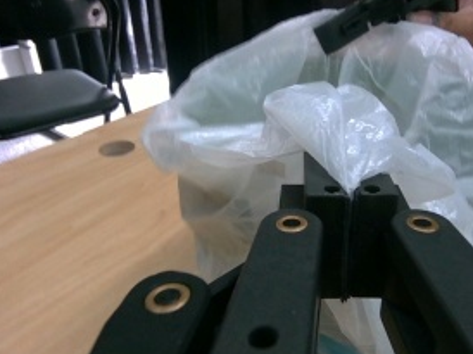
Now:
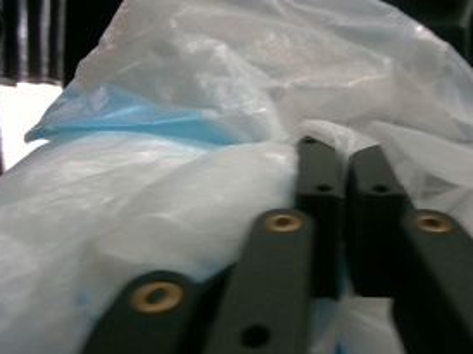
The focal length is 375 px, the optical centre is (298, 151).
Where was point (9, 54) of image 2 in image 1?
[122, 51]
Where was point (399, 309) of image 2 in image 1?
on the gripper
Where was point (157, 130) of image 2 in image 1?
out of view
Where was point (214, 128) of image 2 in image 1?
out of view
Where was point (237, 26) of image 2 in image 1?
out of view
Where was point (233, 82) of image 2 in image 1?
out of view
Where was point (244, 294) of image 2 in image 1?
on the gripper
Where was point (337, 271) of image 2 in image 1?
on the gripper
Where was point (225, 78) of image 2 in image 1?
out of view
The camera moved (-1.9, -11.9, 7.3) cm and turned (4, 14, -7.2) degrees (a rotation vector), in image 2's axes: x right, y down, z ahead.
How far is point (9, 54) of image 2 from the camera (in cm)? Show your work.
In image 1: (122, 51)
Lens distortion: small
Corrected for the turn = (122, 51) rotated by (-4, -14, 7.2) degrees = (14, 35)
Parallax in y = 35 - 54 = -19 px
Pixels from centre = 35 - 151 = -116 px
Depth = (focal length × move down - pixels from centre × move ahead) / parallax = (375 × (-11.9) - (-116) × 7.3) / (-19) = (-4462.5 - (-846.8)) / (-19) = -3615.7 / (-19) = 190.3 cm
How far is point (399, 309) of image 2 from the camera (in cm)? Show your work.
In image 1: it moves with the camera, so can't triangulate
Depth by eye ≈ 7.5 cm
